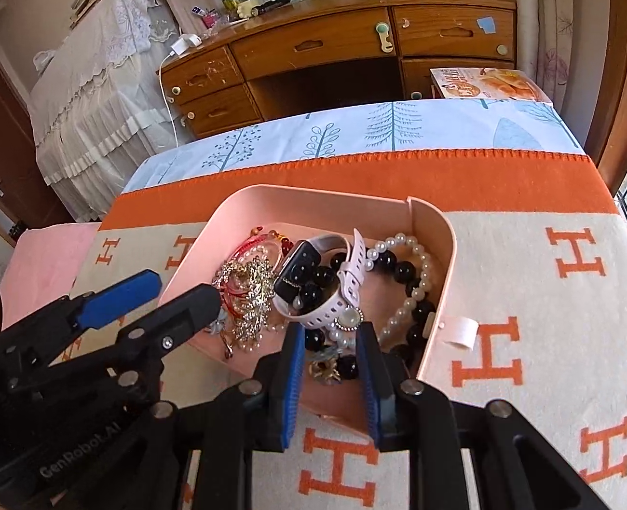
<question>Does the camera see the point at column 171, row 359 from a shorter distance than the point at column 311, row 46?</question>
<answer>yes</answer>
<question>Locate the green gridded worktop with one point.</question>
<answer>I'd need a view that shows the green gridded worktop, and this one doesn't.</answer>
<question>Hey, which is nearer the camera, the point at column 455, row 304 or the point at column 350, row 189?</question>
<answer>The point at column 455, row 304 is nearer the lens.</answer>
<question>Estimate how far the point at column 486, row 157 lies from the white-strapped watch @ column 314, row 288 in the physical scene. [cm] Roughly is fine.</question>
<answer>Roughly 20 cm in a straight line.</answer>
